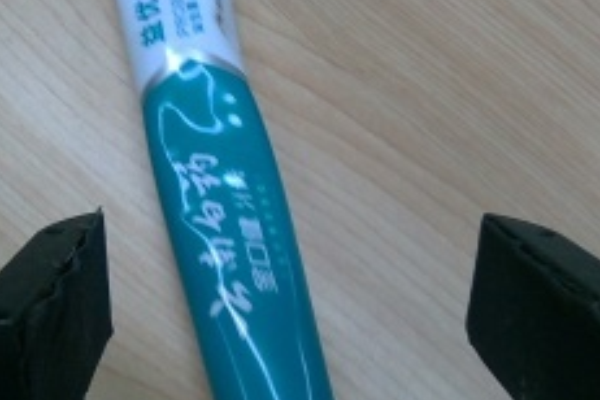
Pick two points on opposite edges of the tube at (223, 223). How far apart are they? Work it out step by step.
Real size ≈ 3.3 cm
Edge pixels: (169, 236), (285, 210)
Size in the image = √((285 - 169)² + (236 - 210)²) = 119 px
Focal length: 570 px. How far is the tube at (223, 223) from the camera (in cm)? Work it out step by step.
Depth = focal length · real size / size in the image = 570 · 3.3 / 119 = 15.8 cm
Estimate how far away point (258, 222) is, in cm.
15.4
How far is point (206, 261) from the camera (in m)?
0.15
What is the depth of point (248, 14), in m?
0.20
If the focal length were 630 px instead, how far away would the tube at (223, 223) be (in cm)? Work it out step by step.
Depth = focal length · real size / size in the image = 630 · 3.3 / 119 = 17.5 cm
